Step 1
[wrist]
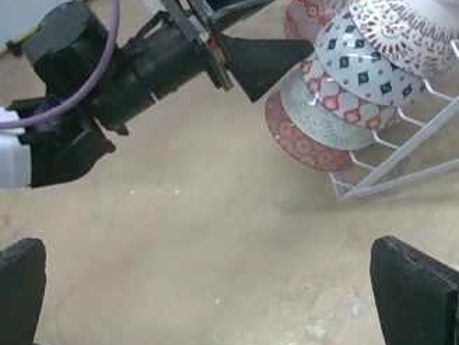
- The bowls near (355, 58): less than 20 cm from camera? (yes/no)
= No
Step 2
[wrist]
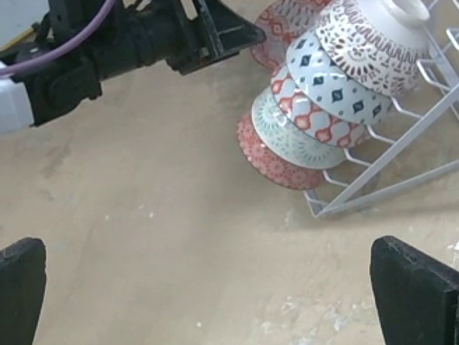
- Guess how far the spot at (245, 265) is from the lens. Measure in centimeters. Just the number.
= 63.9
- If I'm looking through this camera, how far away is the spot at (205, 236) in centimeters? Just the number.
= 67.6
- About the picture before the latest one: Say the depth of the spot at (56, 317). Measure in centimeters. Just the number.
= 72.0
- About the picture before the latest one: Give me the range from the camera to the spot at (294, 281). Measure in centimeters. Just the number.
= 60.7
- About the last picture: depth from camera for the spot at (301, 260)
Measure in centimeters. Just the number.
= 61.6
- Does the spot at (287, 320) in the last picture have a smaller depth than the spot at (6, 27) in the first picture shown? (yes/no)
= Yes
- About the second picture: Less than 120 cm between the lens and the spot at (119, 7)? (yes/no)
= Yes
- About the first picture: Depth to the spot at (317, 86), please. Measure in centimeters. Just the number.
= 52.9
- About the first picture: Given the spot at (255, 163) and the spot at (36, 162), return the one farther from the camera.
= spot at (255, 163)
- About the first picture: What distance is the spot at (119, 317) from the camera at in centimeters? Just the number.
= 68.0
